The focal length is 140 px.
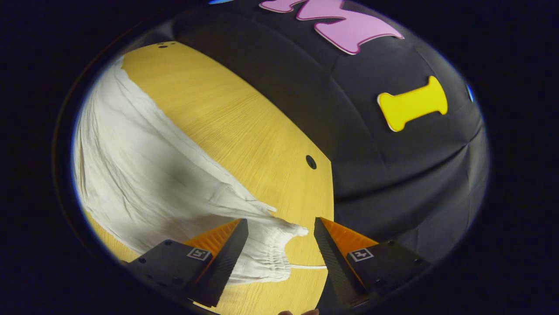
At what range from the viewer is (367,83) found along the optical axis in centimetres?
26.8

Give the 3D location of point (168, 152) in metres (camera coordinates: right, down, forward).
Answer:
(-0.151, -0.012, 0.143)

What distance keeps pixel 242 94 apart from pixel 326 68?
242mm

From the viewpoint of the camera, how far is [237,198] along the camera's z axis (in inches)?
7.19

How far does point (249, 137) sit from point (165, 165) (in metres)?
0.180

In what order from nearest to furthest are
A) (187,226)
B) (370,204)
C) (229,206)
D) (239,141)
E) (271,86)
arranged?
(187,226) → (229,206) → (239,141) → (271,86) → (370,204)

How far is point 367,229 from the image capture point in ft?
1.605

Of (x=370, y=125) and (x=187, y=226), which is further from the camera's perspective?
(x=370, y=125)

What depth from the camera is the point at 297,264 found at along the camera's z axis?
0.604ft

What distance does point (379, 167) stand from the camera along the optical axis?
49.7 centimetres

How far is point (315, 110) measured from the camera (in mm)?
404

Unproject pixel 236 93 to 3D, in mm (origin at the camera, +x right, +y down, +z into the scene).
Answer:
(-113, -198, 312)

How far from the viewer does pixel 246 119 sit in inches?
11.86

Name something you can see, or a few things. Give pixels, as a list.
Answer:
- gathered waist (266, 249)

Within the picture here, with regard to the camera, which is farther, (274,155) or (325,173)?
(325,173)

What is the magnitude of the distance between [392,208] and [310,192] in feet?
1.609

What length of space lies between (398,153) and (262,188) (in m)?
0.530

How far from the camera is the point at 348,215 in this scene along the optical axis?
1.770 ft
